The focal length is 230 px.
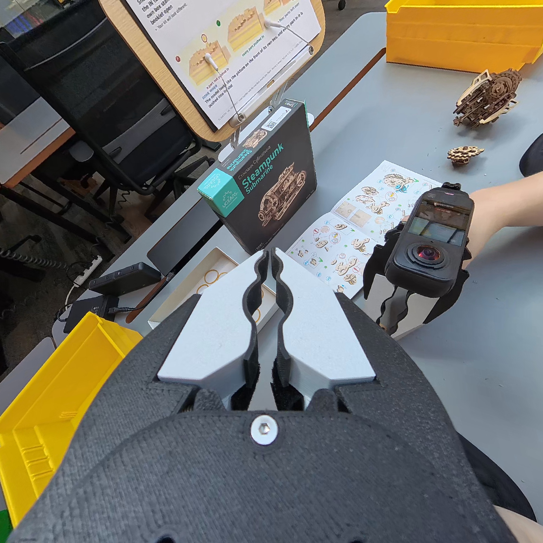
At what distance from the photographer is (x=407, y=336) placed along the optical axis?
0.314m

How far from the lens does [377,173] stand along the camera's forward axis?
43.5 cm

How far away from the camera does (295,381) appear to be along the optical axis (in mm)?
72

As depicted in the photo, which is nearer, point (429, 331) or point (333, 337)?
point (333, 337)

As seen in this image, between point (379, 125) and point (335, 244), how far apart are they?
0.304 m

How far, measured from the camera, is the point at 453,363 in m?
0.287

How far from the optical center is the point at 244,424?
2.01 inches

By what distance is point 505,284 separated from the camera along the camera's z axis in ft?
0.999

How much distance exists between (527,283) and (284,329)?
396 mm

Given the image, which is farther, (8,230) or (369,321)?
(8,230)

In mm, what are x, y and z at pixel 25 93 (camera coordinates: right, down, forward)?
(-1610, -1169, 1493)

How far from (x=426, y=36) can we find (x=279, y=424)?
0.738 metres

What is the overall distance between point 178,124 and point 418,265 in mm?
1463

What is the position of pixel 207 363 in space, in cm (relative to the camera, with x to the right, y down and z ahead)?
(-1.9, 2.8, 6.8)

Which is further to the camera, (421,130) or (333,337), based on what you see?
(421,130)

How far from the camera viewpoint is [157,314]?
41.9 cm

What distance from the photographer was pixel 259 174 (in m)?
0.326

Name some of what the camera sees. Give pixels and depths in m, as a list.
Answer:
- part-built wooden model (487,94): 0.391 m
- kit box (264,188): 0.348 m
- small gear assembly (465,154): 0.372 m
